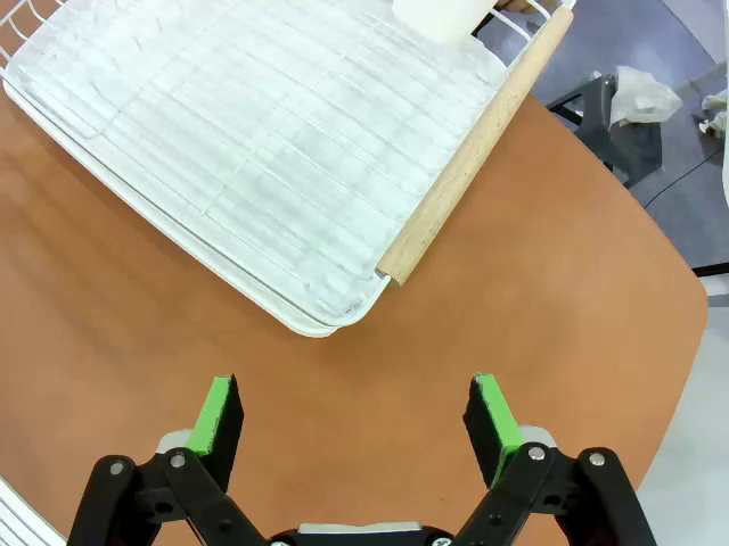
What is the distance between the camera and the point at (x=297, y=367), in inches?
11.7 inches
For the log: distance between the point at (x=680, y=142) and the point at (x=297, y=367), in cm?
188.6 centimeters
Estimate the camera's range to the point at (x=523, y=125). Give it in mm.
356 millimeters
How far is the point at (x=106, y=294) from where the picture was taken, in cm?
27.5 centimeters
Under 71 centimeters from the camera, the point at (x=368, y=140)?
yes
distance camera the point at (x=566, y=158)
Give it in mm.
362 millimeters
